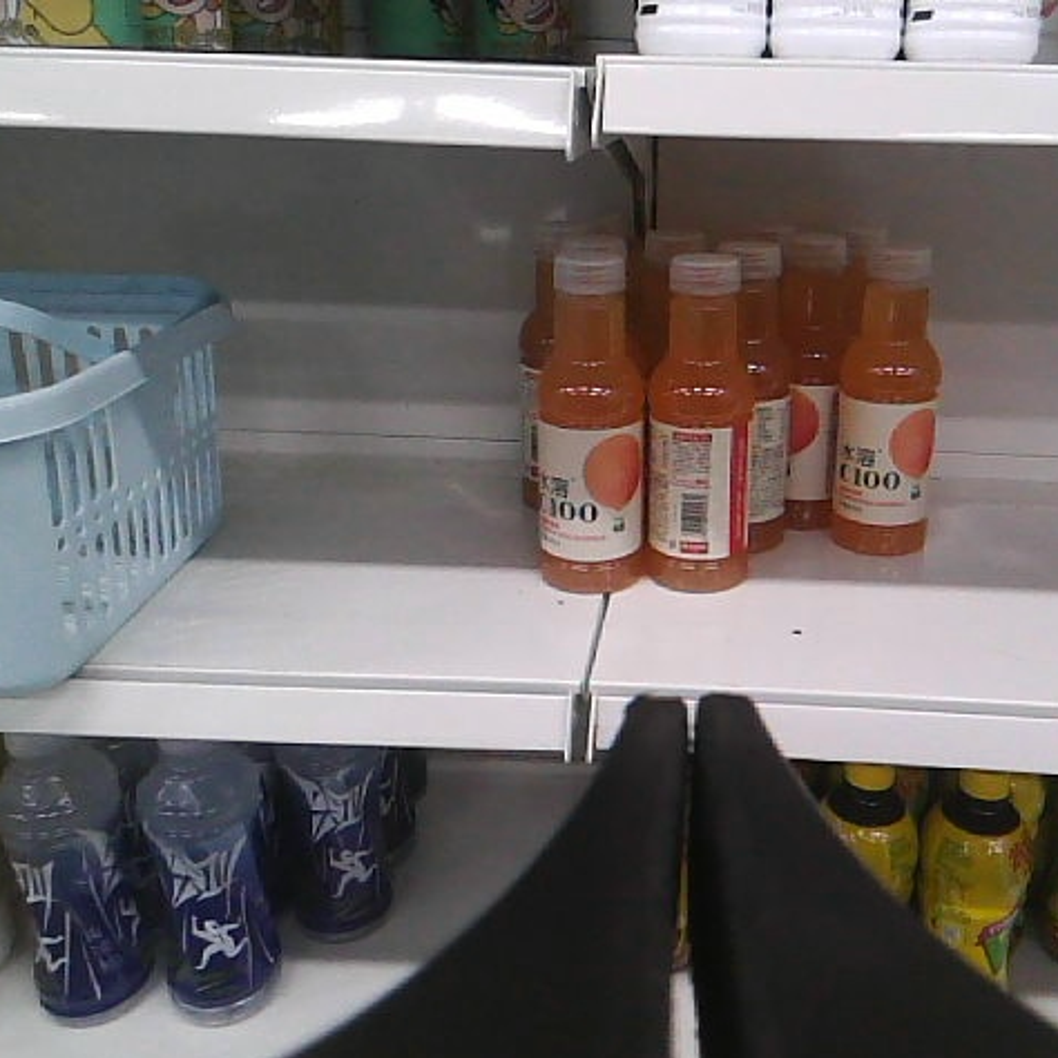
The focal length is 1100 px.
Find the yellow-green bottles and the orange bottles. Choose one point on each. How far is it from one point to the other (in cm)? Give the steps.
Yellow-green bottles: pixel (985, 860), depth ≈ 66.1 cm
Orange bottles: pixel (706, 425), depth ≈ 62.7 cm
Difference across the image ≈ 30.7 cm
Depth difference = 66.1 - 62.7 = 3.4 cm
Distance = sqrt(difference across the image^2 + depth difference^2) = sqrt(30.7^2 + 3.4^2) = 30.9 cm
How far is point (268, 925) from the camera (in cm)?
73.6
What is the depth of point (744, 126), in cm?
44.9
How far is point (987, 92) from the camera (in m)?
0.44
